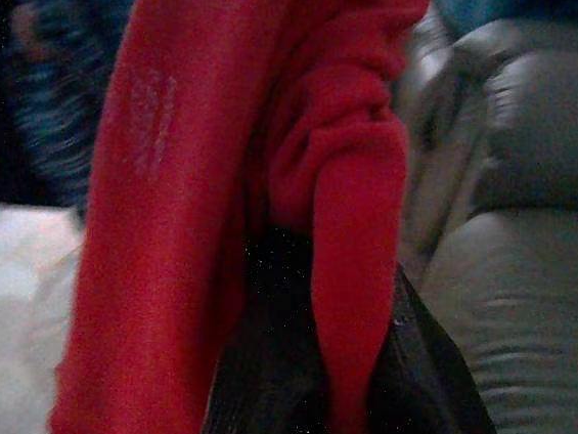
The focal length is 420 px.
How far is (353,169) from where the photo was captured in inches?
2.43

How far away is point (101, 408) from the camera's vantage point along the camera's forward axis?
10.5 centimetres

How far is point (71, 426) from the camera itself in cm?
11.0

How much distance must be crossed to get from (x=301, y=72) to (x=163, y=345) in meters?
0.061

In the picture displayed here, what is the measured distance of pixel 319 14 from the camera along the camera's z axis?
75 millimetres

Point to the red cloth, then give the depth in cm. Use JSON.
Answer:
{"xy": [301, 186], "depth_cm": 7.0}

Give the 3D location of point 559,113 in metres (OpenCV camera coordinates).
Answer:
(0.315, -0.121, 0.482)

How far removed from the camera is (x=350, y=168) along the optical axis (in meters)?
0.062

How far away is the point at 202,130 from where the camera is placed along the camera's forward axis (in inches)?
2.98

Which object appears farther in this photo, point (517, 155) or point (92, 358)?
point (517, 155)

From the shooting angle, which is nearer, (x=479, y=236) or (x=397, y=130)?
(x=397, y=130)

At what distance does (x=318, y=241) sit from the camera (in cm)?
6.1

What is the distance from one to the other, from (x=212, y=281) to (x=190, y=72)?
4.0cm

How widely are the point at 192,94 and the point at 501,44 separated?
627mm

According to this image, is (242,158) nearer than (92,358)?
Yes

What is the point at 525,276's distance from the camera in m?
0.426

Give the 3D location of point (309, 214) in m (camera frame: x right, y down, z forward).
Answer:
(0.003, 0.000, 0.072)

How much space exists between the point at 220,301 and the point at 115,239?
0.100 ft
